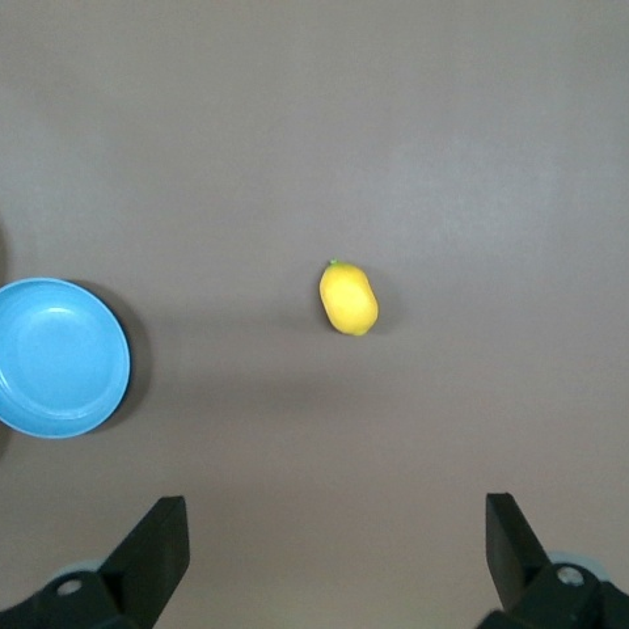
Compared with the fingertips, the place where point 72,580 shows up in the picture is lower.
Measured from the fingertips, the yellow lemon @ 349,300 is 42.4 centimeters away.
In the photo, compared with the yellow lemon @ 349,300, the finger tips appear lower.
